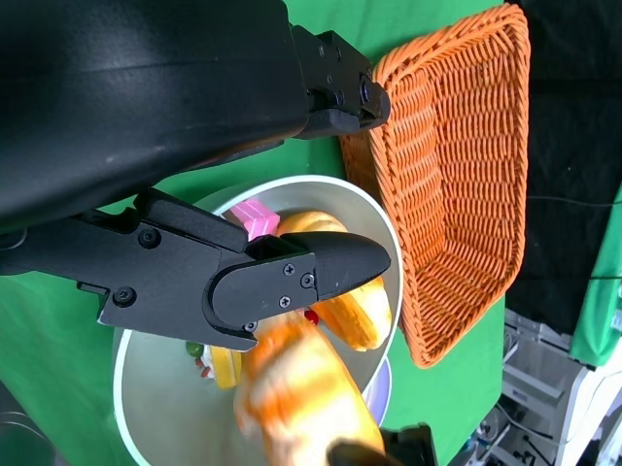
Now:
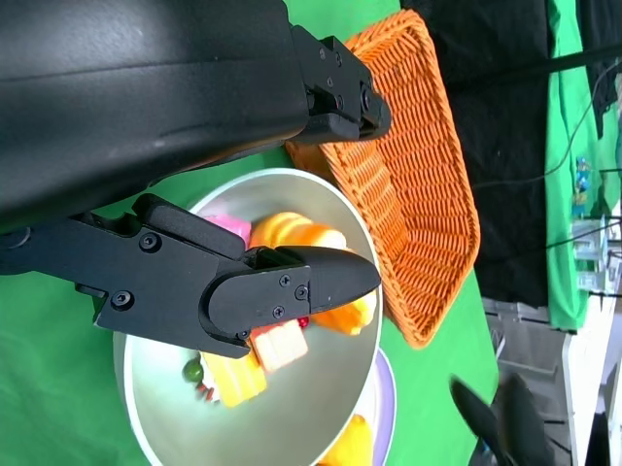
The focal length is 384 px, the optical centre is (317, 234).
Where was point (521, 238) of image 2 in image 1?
[565, 261]
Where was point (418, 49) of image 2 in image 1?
[511, 52]
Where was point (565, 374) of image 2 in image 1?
[569, 405]
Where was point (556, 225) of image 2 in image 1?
[608, 259]
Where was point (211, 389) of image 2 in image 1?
[207, 368]
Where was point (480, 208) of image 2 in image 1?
[531, 223]
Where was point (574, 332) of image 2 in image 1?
[593, 368]
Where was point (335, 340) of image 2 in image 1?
[340, 344]
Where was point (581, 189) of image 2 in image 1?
out of view
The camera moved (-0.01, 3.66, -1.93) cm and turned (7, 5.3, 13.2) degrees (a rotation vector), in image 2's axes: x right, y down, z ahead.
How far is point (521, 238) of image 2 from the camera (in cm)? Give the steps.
In image 1: (565, 261)
Lens distortion: small
Without the rotation = (565, 261) rotated by (-7, -5.3, -13.2) degrees = (524, 254)
Shift in y = 254 - 238 = 16 px
Pixels from centre = 254 - 234 = 20 px
Depth = (focal length · move down - pixels from centre · move ahead) / shift = (384 · 3.66 - 20 · (-1.93)) / 16 = (1405.44 - (-38.6)) / 16 = 1444.04 / 16 = 90.3 cm
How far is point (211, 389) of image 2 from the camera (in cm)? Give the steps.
In image 1: (207, 368)
Lens distortion: small
Without the rotation = (207, 368) rotated by (-7, -5.3, -13.2) degrees = (203, 456)
Shift in y = 456 - 389 = 67 px
Pixels from centre = 456 - 234 = 222 px
Depth = (focal length · move down - pixels from centre · move ahead) / shift = (384 · 3.66 - 222 · (-1.93)) / 67 = (1405.44 - (-428.46)) / 67 = 1833.9 / 67 = 27.4 cm
